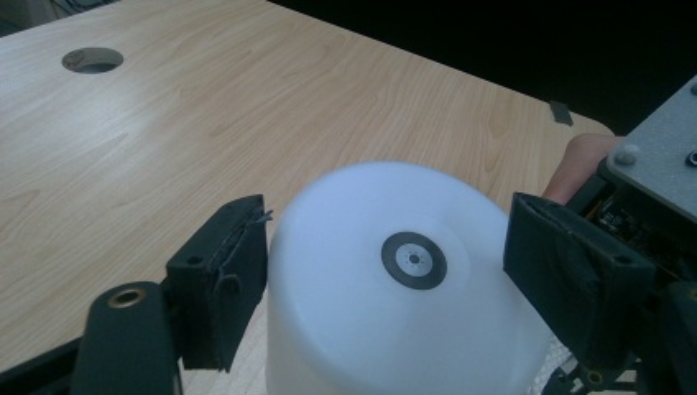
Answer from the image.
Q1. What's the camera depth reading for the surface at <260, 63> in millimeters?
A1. 383 millimetres

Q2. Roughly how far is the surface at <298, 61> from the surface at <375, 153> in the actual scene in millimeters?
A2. 162 millimetres

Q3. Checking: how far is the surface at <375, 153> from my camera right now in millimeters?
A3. 315 millimetres

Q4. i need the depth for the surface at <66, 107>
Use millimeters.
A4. 289 millimetres

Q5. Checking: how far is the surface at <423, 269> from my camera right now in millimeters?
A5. 91 millimetres

